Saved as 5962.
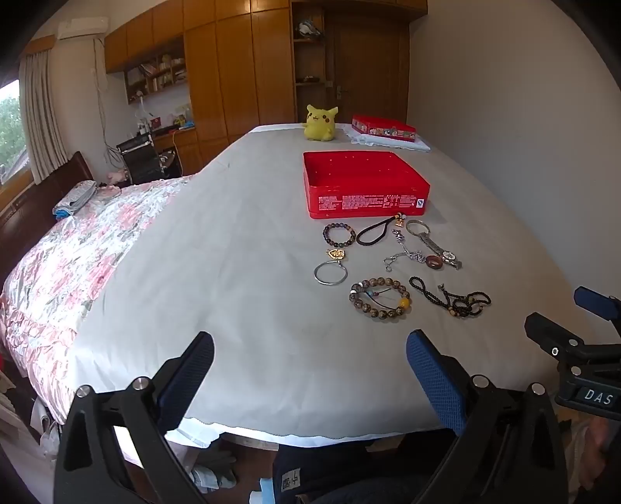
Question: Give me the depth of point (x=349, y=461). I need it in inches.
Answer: 12.4

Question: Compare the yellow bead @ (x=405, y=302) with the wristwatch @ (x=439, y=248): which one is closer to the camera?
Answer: yellow bead

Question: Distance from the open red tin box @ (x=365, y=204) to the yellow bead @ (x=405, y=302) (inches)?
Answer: 8.7

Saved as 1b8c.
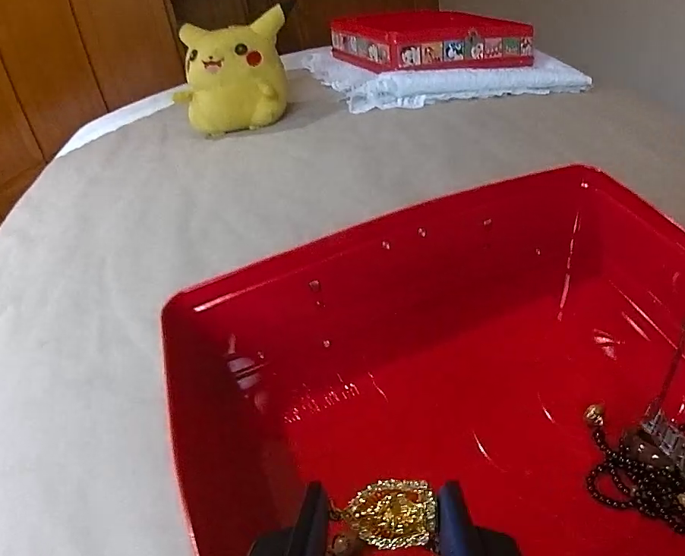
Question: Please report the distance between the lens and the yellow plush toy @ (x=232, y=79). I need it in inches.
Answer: 19.7

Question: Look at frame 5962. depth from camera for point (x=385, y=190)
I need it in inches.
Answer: 16.4

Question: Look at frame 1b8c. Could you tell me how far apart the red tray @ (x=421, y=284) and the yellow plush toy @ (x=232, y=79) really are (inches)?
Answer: 15.1

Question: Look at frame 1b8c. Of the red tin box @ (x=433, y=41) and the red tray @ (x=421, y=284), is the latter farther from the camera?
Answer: No

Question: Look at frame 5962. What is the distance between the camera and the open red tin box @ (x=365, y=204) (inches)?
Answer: 17.1

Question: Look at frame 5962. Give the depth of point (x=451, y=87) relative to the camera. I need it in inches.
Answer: 50.5

